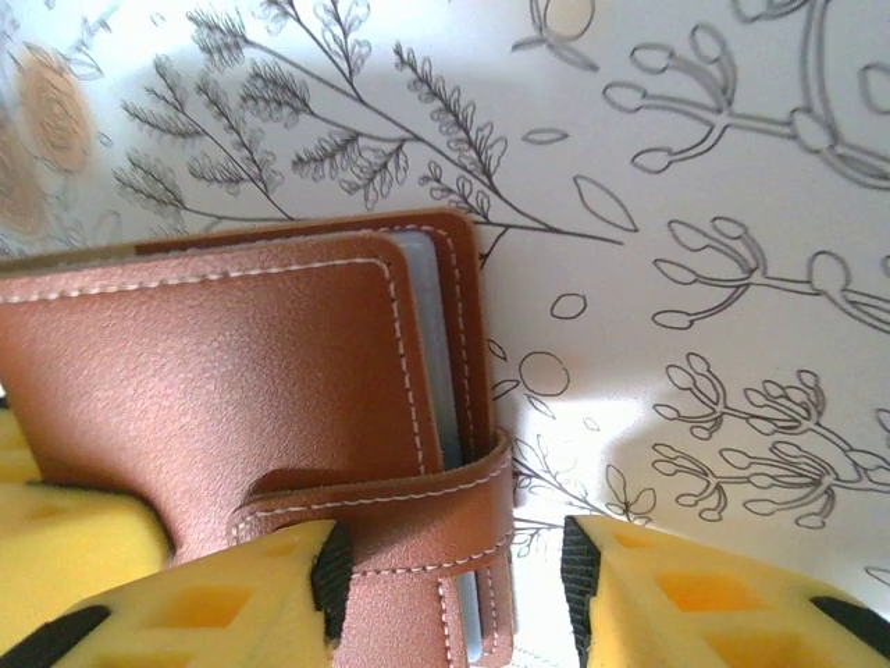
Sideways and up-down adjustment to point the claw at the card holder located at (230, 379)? The offset is 3.4 cm to the left and 3.1 cm up.
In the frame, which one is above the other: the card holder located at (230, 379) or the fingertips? The card holder located at (230, 379) appears above the fingertips in the frame.
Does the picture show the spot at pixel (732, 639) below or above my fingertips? In the picture, the spot at pixel (732, 639) is below the fingertips.
